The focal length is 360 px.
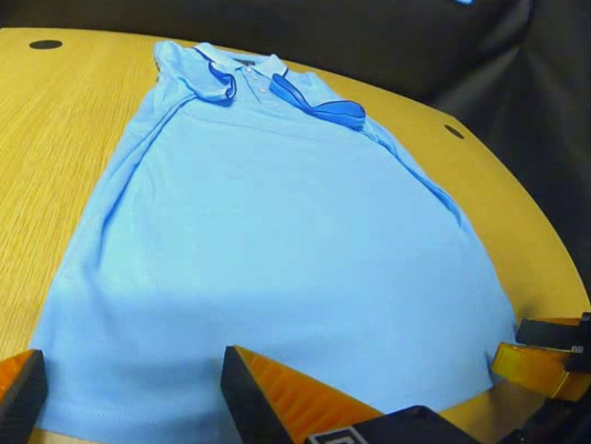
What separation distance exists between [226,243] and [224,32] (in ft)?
1.75

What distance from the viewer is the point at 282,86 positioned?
43.5 cm

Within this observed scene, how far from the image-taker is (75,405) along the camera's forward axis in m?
0.12

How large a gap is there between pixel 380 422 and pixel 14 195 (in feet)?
0.80

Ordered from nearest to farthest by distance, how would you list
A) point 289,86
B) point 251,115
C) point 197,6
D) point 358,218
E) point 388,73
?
point 358,218 → point 251,115 → point 289,86 → point 197,6 → point 388,73

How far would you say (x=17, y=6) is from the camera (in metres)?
0.38

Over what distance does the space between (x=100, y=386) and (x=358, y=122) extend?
1.379 ft

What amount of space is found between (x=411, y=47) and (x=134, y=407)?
83.8 centimetres

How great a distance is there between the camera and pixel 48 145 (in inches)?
8.75

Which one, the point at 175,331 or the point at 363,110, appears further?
the point at 363,110

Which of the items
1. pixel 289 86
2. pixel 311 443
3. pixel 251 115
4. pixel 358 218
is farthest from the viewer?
pixel 289 86

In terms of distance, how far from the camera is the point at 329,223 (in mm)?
281

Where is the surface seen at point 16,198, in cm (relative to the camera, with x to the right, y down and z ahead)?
(-17.5, -1.8, 17.4)

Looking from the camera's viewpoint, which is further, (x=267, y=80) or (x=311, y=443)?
(x=267, y=80)

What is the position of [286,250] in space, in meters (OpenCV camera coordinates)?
(-0.006, 0.021, 0.241)

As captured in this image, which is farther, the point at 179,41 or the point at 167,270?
the point at 179,41

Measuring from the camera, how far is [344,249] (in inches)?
10.49

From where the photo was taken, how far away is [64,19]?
0.44 meters

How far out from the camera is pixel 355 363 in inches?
7.89

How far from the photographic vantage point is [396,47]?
2.206 ft

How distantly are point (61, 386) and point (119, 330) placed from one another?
4.4 cm

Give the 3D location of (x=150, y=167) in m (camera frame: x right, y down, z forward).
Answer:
(-0.108, -0.048, 0.248)

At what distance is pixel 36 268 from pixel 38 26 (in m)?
0.60
